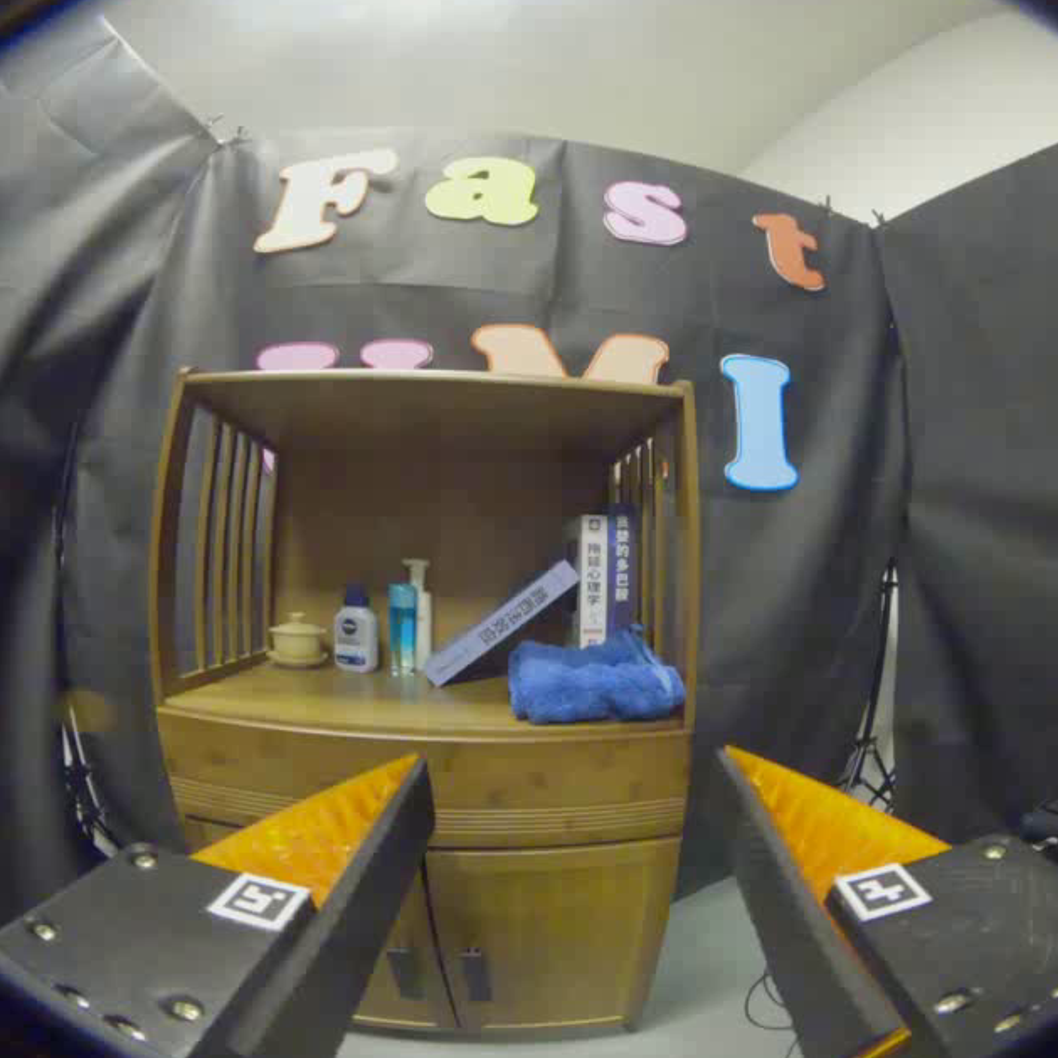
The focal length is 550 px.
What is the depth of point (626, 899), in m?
0.505
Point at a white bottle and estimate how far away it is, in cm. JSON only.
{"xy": [355, 636], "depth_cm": 72.4}
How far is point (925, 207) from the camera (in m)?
0.937
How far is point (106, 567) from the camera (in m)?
0.706
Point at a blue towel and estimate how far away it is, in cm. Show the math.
Position in the image: (572, 683)
Endpoints: (510, 690), (673, 669)
Apparent size = sqrt((673 - 510)**2 + (690 - 669)**2) = 164 px
Actual size ~ 16.1 cm
Distance = focal length * actual size / apparent size = 550 * 16.1 / 164 = 54.0 cm
